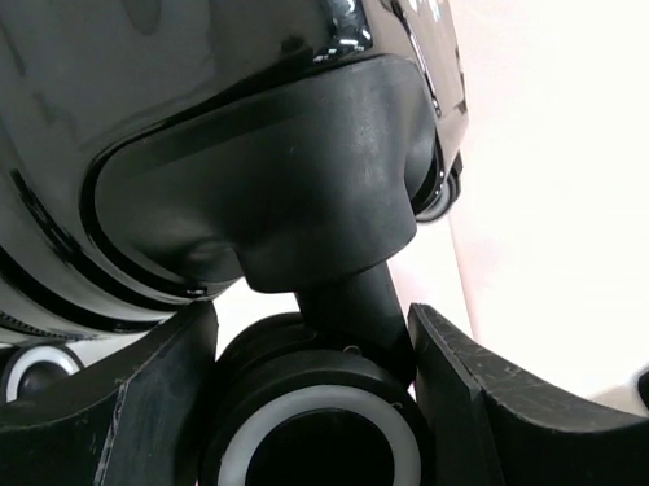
### Is the spot at pixel column 159, row 347 nearer to the camera than the spot at pixel column 215, row 376, or the other way round?
spot at pixel column 159, row 347

### Camera distance of the spot at pixel column 276, row 174 (centimetres)? Digits only.
12

### Is the spot at pixel column 298, row 53 nearer to the camera than the spot at pixel column 192, row 288, or the other way round?
spot at pixel column 298, row 53

